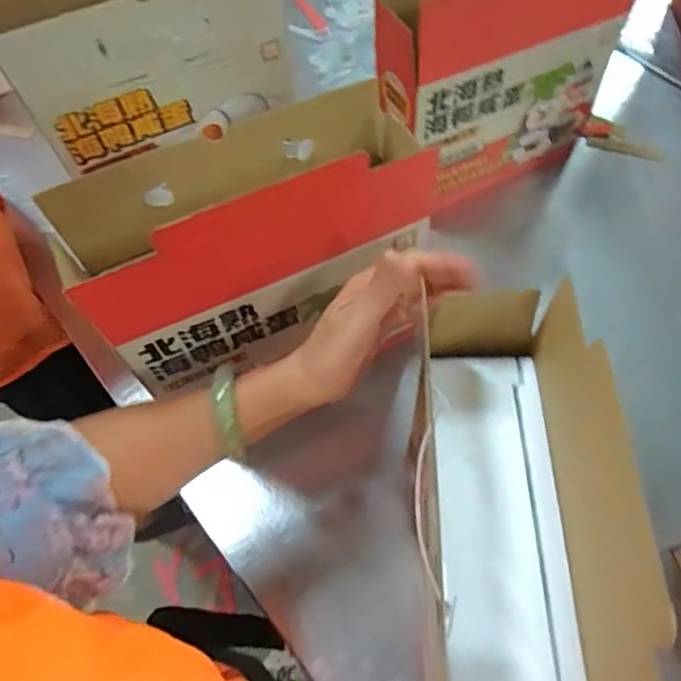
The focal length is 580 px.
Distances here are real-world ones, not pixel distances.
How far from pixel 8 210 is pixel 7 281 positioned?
0.191 meters

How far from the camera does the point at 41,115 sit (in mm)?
591

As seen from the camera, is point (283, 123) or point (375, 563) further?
point (375, 563)

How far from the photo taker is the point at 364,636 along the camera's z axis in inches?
21.42

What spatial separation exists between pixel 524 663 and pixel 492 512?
0.298ft

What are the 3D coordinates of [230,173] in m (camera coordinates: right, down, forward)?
(-0.087, -0.137, 0.484)

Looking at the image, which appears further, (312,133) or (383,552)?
(383,552)

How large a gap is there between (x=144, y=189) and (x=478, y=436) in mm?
312

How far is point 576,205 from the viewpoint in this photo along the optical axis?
0.749 metres

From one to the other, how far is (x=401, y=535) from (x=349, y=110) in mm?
405

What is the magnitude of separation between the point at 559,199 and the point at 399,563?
517 millimetres

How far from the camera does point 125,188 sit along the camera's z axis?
0.448m

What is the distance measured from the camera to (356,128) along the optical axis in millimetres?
494

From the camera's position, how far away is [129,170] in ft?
1.427

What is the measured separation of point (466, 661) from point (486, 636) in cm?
1.9

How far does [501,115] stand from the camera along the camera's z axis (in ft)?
2.175

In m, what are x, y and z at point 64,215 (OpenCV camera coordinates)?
(-0.203, -0.094, 0.455)

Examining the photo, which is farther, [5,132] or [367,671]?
[5,132]

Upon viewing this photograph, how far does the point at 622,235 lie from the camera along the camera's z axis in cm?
72.8

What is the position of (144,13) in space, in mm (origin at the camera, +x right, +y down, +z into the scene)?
(-177, -303, 549)

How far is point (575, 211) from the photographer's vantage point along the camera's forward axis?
2.444 feet

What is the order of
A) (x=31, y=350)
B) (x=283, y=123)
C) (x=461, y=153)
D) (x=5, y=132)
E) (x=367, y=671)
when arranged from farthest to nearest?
1. (x=5, y=132)
2. (x=31, y=350)
3. (x=461, y=153)
4. (x=367, y=671)
5. (x=283, y=123)

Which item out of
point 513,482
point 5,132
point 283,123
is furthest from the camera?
point 5,132
